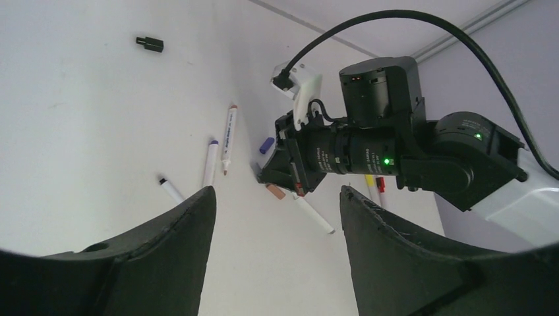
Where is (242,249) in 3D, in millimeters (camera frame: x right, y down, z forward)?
(-52, 120, 378)

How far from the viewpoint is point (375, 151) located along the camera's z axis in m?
0.28

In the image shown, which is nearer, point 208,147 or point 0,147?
point 0,147

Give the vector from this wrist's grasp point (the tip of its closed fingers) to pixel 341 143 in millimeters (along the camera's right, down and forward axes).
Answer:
(67, -35, 157)

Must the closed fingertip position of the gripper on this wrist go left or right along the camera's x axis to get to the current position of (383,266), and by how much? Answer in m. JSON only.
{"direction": "right", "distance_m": 0.033}

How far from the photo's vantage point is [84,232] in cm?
28.1

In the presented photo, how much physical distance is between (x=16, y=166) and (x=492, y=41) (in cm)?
95.6

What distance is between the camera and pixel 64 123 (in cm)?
29.9

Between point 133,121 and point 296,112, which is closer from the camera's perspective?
point 296,112

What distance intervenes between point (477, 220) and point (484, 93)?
32.7 cm

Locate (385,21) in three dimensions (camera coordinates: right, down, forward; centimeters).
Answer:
(25.5, -33.7, 68.8)

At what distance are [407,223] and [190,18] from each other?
0.46 m

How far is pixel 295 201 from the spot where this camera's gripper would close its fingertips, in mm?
314

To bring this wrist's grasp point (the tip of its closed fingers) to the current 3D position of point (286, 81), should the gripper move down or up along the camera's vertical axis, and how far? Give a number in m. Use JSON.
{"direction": "up", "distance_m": 0.104}

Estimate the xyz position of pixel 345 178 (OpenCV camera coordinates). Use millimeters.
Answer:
(126, 38, 552)

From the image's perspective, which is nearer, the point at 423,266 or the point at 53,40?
the point at 423,266

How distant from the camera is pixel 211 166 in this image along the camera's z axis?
379mm

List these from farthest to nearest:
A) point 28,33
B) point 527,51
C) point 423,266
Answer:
point 527,51 > point 28,33 > point 423,266

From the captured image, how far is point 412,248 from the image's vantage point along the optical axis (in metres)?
0.07

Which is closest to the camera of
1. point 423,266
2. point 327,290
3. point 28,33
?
point 423,266

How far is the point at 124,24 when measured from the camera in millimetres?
372

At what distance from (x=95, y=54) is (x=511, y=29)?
2.887ft

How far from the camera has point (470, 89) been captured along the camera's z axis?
0.75m

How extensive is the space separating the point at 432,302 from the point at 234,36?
50.2 centimetres

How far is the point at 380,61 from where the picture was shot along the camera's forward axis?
0.26 m

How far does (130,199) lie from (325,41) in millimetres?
537

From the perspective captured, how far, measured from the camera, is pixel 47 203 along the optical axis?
271 mm
